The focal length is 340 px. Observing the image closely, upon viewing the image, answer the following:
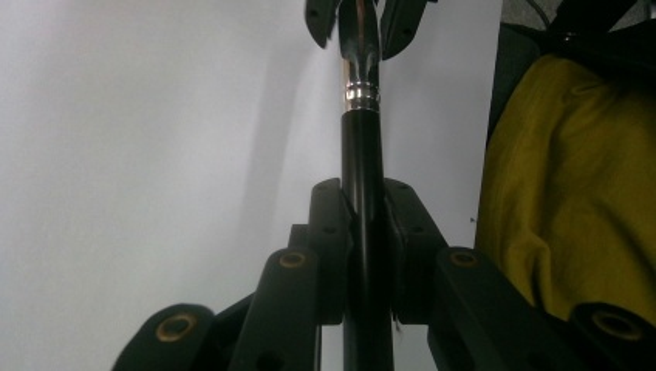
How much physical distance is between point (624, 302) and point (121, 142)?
28.1 centimetres

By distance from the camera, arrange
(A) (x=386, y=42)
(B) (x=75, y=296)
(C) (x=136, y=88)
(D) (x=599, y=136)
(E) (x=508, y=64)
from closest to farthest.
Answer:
(A) (x=386, y=42), (B) (x=75, y=296), (C) (x=136, y=88), (D) (x=599, y=136), (E) (x=508, y=64)

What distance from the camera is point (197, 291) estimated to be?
13.9 centimetres

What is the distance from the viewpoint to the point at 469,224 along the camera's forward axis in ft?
0.508

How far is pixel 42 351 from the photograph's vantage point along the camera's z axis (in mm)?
130

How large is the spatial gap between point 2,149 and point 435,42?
0.686 ft

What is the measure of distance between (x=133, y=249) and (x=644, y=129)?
0.300 m

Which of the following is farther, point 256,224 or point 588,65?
point 588,65

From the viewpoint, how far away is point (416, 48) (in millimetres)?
174

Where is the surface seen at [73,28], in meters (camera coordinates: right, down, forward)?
(-0.122, -0.076, 0.160)

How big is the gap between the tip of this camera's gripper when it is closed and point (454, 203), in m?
0.066

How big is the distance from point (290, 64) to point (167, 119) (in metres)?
0.064

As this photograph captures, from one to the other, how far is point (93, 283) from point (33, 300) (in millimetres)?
23

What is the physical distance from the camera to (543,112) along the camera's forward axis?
9.72 inches

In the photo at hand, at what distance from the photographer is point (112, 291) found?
5.38 inches

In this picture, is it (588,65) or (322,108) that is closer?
(322,108)

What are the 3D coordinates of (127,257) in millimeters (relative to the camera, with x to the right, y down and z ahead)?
(-84, 30, 140)

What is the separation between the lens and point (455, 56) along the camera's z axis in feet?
0.573

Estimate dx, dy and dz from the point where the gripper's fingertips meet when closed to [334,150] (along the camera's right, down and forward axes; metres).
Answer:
(-0.006, -0.024, 0.044)

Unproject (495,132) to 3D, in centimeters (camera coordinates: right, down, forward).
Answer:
(12.6, -4.0, 25.0)

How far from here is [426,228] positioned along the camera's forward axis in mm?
77

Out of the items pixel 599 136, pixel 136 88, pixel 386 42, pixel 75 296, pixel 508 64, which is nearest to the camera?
pixel 386 42

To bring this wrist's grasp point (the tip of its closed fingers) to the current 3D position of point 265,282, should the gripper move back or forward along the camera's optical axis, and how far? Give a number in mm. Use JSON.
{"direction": "back", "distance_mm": 50}

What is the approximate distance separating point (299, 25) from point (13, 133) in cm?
14.0

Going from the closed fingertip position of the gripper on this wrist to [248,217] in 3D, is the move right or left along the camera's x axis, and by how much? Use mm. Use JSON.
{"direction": "left", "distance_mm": 45}

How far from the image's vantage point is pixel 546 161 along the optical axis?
0.239 m

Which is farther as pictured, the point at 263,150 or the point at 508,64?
the point at 508,64
